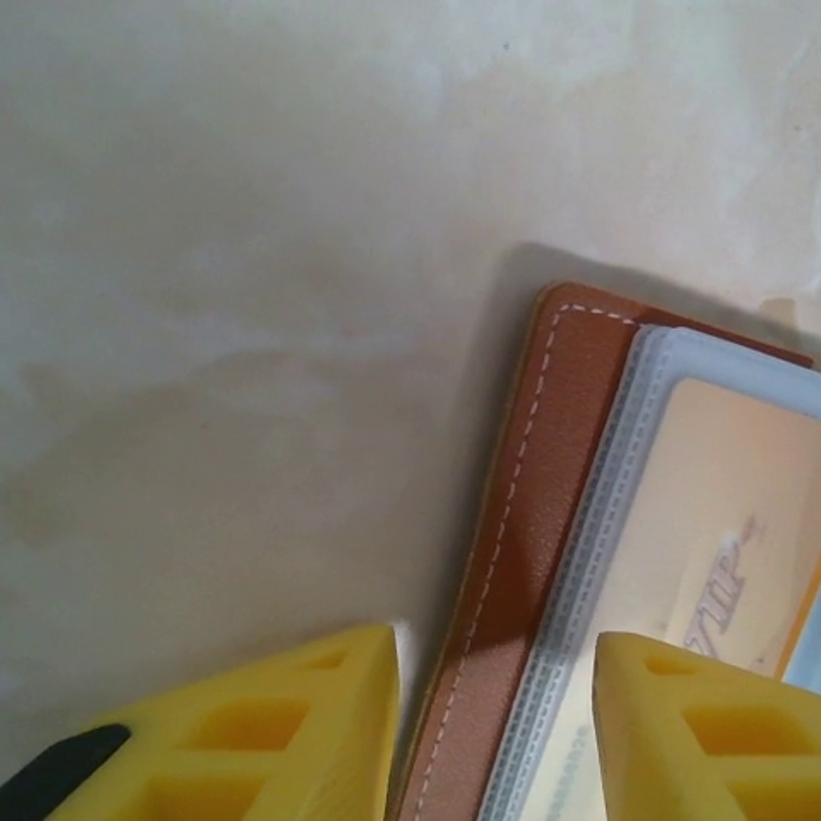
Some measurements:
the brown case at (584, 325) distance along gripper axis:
1.6 centimetres
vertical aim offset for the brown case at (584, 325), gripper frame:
Up by 4.4 centimetres
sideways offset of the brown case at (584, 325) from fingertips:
Right by 1.1 centimetres
